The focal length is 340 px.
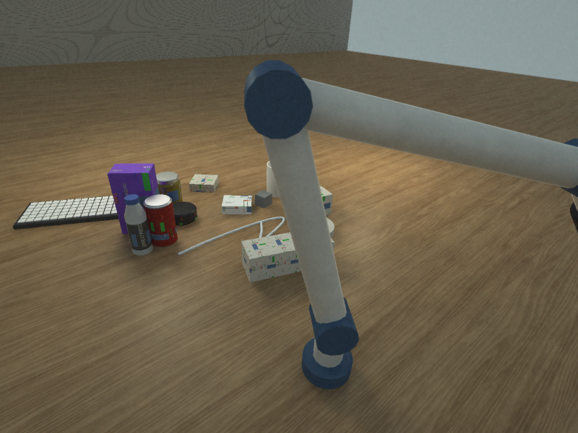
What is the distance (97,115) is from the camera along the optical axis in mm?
1871

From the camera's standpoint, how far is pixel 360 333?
2.175ft

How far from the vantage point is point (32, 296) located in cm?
70.9

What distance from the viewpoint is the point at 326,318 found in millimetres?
497

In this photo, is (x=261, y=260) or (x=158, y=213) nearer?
(x=261, y=260)

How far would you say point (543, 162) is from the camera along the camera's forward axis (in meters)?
0.388

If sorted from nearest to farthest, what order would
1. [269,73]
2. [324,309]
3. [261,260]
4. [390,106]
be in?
[269,73], [390,106], [324,309], [261,260]

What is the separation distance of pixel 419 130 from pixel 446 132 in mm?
30

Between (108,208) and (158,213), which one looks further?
(108,208)

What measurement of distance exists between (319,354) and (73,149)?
1.378 metres

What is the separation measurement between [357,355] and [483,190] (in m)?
0.922

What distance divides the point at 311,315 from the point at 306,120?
32.9 centimetres

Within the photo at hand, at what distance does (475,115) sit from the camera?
2221 millimetres

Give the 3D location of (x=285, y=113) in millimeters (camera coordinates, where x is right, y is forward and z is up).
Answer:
(-4, 326, 98)

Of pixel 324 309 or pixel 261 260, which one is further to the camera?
pixel 261 260

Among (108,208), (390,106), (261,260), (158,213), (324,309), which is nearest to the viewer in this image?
(390,106)

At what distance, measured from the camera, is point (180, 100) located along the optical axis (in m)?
2.233

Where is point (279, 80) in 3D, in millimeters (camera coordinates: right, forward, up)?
(-9, 310, 123)

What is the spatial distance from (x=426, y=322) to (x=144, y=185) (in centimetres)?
71.9

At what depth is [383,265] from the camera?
2.775 ft

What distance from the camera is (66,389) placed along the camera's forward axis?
54.3 cm

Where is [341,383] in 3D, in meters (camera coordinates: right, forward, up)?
(0.085, 0.558, -0.273)

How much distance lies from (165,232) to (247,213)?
0.853 feet
